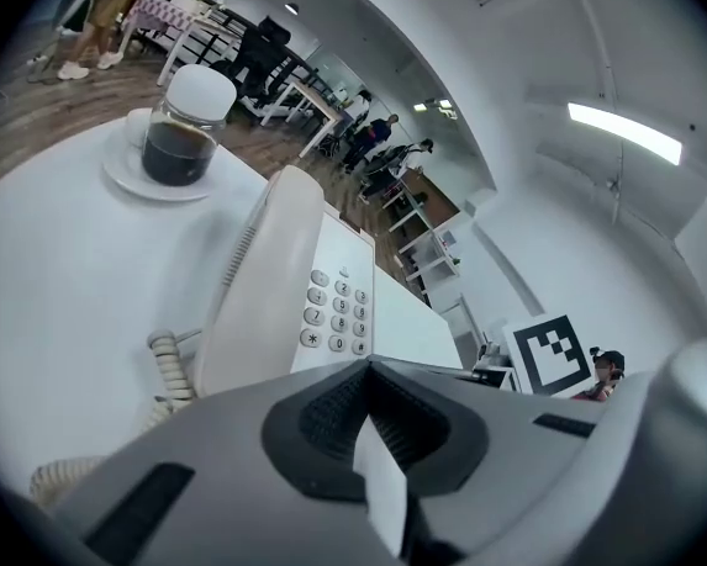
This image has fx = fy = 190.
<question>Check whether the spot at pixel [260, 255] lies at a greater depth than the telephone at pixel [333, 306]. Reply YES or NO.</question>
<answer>NO.</answer>
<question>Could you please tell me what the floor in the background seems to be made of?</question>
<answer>The floor seems to be made of wood, or something that looks like it.</answer>
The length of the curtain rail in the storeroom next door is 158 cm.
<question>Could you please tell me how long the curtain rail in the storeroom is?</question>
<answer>The curtain rail in the storeroom is 158 cm long.</answer>
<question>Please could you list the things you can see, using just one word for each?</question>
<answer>Telephone, jar, saucer, cord, table, chair, people, light, marker, gripper</answer>
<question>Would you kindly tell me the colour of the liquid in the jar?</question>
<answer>The liquid in the jar is dark brown.</answer>
